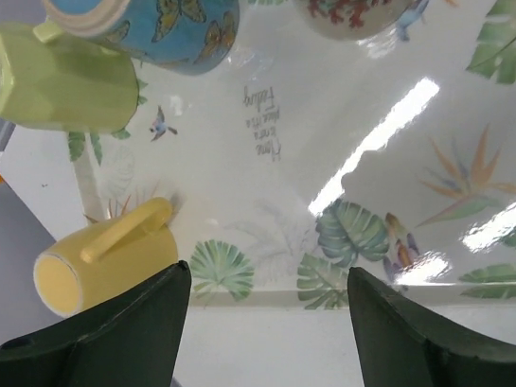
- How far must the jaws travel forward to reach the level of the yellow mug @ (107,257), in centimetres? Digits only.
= 8.9
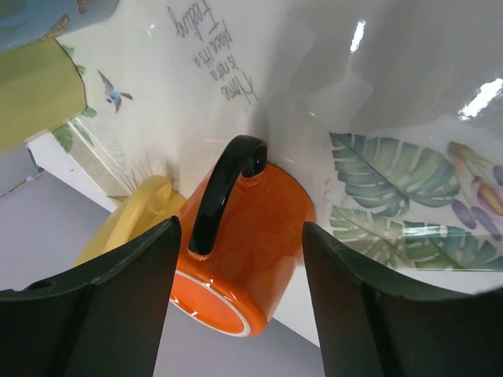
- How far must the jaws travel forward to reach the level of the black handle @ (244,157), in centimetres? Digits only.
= 3.3
